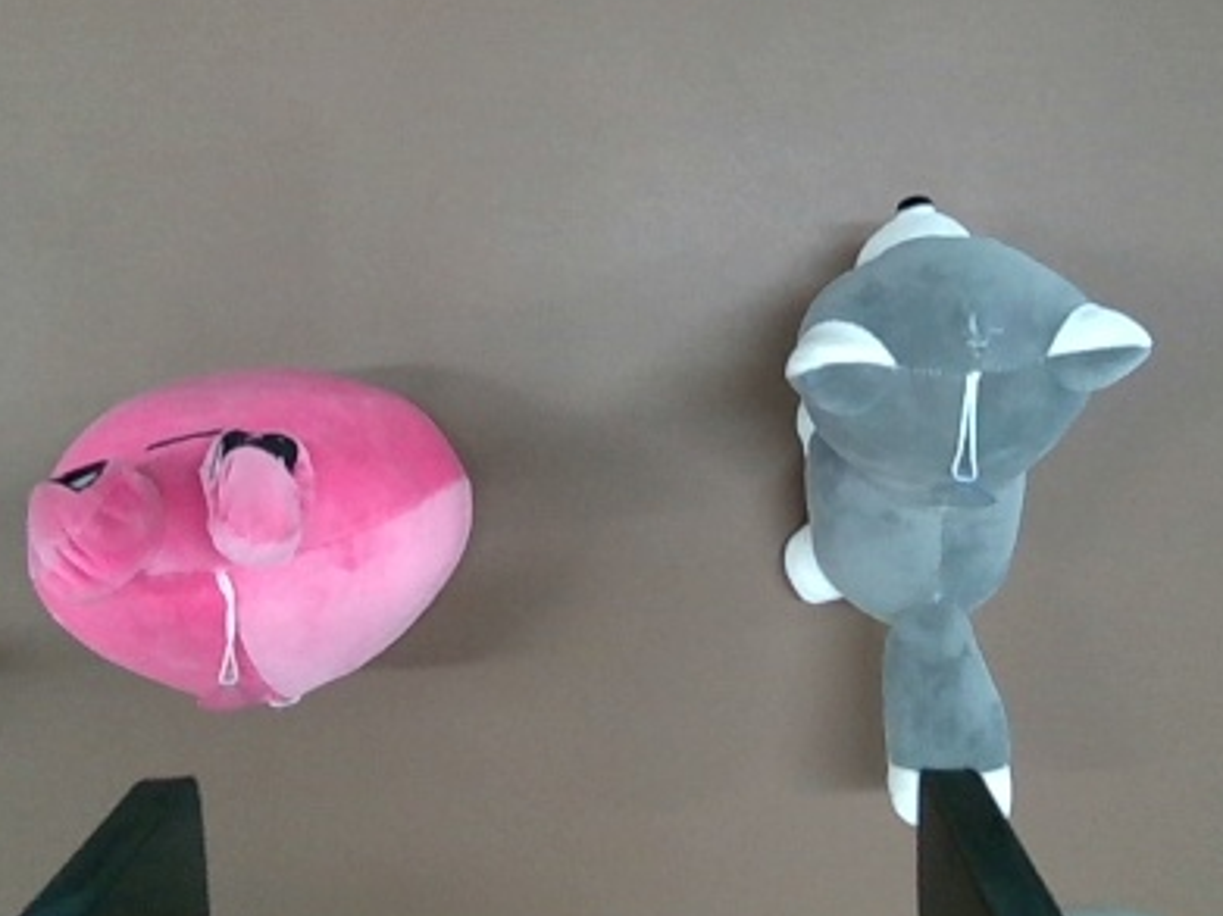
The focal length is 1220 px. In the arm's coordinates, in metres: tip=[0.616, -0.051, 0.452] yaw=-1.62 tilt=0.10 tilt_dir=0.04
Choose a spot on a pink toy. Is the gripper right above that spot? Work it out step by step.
Pink toy: pixel (242, 536)
Where the gripper would land: (622, 457)
Gap right in the picture ~ -0.131 m
Gap up in the picture ~ -0.006 m
Picture right, in the arm's axes = (cos(yaw), sin(yaw)) = (cos(-1.62), sin(-1.62)) = (-0.049, -0.999)
Picture up, in the arm's axes = (-sin(yaw), cos(yaw)) = (0.999, -0.049)
Move = gap right * picture right + gap up * picture up = -0.131 * (-0.049, -0.999) + (-0.006) * (0.999, -0.049) = (0.000, 0.131) m
Goal = tip + move = (0.616, -0.051) + (0.000, 0.131) = (0.616, 0.080) m
Length of the move = sqrt(0.000**2 + 0.131**2) = 0.131 m
Lined up (within 0.02 m)? 0.131 >= 0.02, so no
